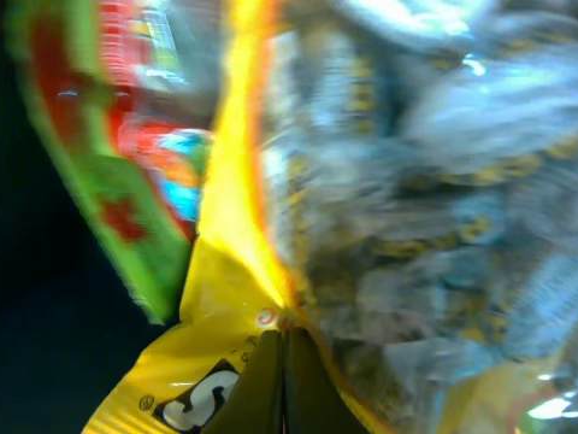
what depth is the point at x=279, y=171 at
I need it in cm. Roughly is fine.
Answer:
10 cm
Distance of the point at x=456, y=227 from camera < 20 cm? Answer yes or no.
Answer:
Yes
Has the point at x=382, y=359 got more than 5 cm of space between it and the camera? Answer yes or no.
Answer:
Yes
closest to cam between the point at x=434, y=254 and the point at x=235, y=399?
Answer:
The point at x=235, y=399
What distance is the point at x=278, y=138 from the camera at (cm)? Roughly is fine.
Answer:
10 cm
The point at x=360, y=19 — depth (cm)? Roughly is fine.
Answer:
9 cm
